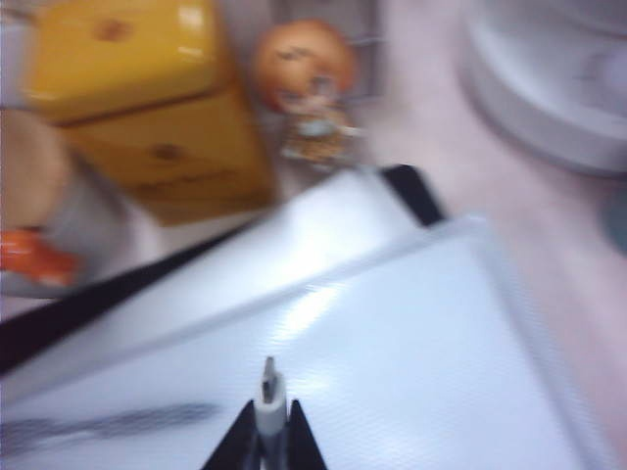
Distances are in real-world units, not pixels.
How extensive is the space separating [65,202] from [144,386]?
0.103m

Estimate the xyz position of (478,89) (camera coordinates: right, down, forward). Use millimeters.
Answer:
(105, -95, 295)

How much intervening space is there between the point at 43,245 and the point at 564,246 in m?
0.284

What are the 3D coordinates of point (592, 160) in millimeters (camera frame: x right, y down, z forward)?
(161, -43, 263)

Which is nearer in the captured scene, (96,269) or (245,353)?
(245,353)

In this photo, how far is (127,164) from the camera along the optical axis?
0.232 meters

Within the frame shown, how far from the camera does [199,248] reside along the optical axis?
291mm

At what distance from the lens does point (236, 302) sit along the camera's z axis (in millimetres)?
249

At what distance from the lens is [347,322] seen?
23.6 cm

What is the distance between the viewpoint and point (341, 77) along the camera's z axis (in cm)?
24.1

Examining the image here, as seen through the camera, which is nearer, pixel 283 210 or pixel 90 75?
pixel 90 75

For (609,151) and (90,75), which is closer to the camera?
(90,75)

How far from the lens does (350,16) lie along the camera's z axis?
0.831 ft

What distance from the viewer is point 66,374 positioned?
0.240 metres

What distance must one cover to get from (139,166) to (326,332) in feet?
0.432

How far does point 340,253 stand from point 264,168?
0.070m

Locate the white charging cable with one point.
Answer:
(269,397)

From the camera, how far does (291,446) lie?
0.079 meters
